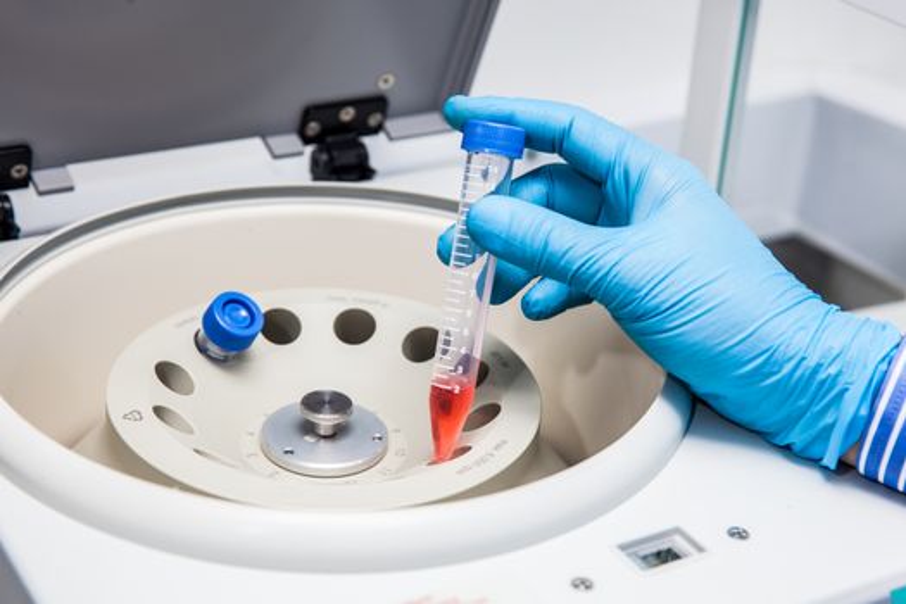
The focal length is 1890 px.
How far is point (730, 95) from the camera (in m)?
0.934
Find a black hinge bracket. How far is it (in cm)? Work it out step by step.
Pixel: (342, 137)
Edge pixels: (320, 180), (363, 97)
Apparent size = sqrt((363 - 320)^2 + (180 - 97)^2) = 93 px
Actual size: about 4.2 cm
Depth = focal length * actual size / apparent size = 1890 * 4.2 / 93 = 85.4 cm
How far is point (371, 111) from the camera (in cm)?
85.5
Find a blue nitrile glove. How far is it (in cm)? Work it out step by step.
Pixel: (677, 276)
Edge pixels: (446, 111), (867, 415)
Apparent size = sqrt((867 - 446)^2 + (415 - 111)^2) = 519 px
Actual size: about 17.9 cm
Depth = focal length * actual size / apparent size = 1890 * 17.9 / 519 = 65.2 cm
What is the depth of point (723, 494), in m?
0.623
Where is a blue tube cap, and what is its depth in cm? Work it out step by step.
Pixel: (232, 321)
Edge pixels: (207, 339), (257, 306)
Apparent size = sqrt((257 - 207)^2 + (339 - 306)^2) = 60 px
Actual size: about 2.3 cm
Depth = focal length * actual size / apparent size = 1890 * 2.3 / 60 = 72.5 cm
